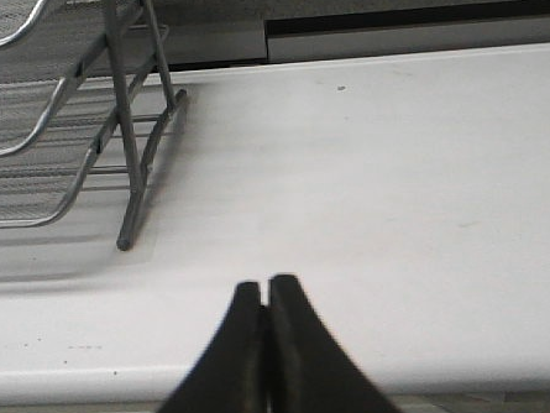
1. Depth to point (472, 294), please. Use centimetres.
approximately 38.0 cm
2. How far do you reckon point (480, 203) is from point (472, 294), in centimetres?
approximately 10.1 cm
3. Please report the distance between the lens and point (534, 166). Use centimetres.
approximately 49.5 cm
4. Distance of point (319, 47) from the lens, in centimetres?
approximately 72.6 cm
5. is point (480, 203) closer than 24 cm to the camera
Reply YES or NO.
NO
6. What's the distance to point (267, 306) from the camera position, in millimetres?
approximately 103 mm
